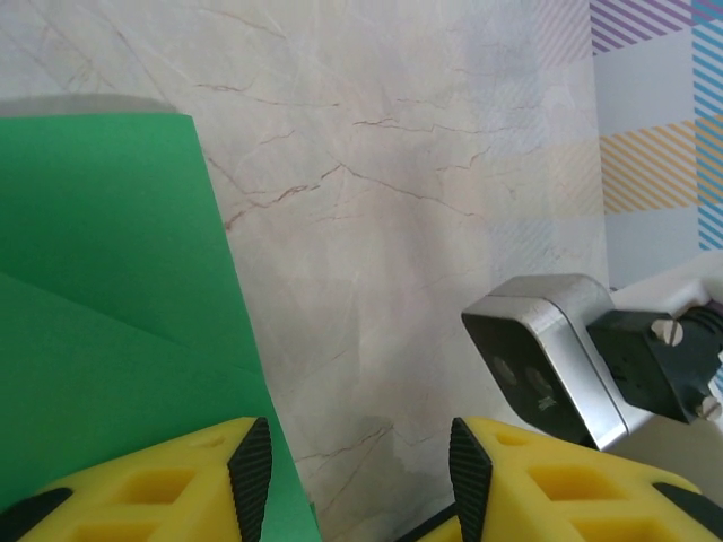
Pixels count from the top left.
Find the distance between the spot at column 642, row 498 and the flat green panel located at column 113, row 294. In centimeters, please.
8.4 cm

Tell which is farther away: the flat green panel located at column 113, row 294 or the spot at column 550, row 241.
My answer is the spot at column 550, row 241.

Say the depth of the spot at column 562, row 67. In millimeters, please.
331 mm.

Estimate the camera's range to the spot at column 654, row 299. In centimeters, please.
About 10.1 cm.

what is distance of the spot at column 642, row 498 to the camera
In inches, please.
Maybe 2.3 in.

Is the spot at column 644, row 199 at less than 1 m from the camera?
yes

